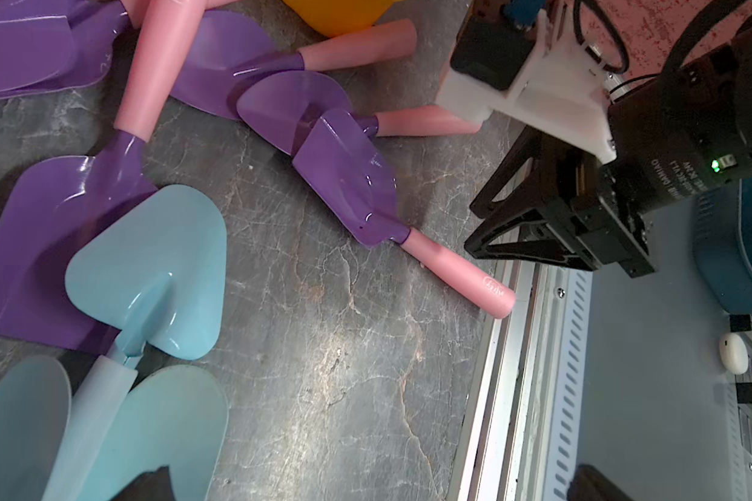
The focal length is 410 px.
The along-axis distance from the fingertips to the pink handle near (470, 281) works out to 0.214 meters.
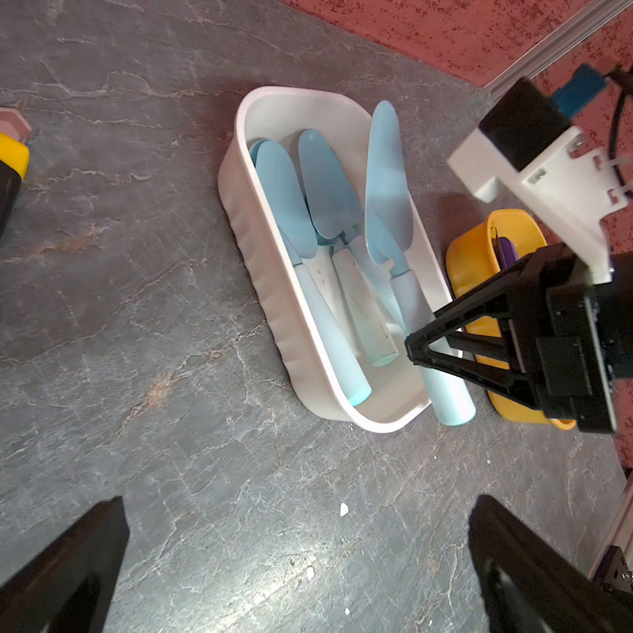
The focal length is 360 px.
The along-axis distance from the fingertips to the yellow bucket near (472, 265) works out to 0.328 meters.
